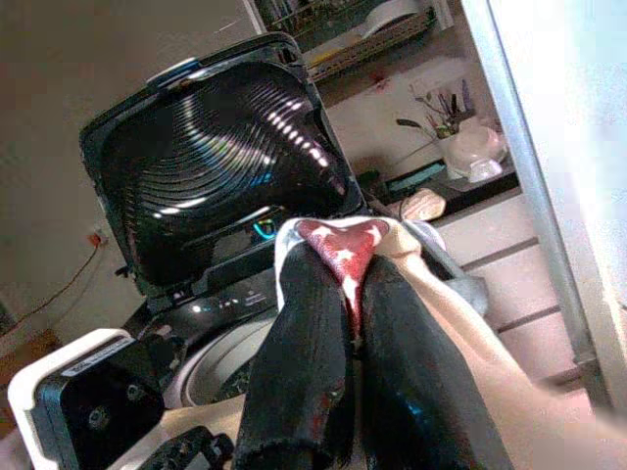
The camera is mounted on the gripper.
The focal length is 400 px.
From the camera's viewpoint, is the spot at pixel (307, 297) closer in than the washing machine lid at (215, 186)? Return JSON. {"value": true}
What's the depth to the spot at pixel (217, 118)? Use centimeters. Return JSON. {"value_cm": 70.6}
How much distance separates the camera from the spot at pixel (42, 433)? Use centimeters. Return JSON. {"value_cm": 14.2}
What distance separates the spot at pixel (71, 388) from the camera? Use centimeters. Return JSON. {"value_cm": 14.3}
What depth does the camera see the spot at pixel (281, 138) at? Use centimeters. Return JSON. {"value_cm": 69.8}
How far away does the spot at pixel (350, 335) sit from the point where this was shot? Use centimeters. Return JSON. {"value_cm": 6.9}
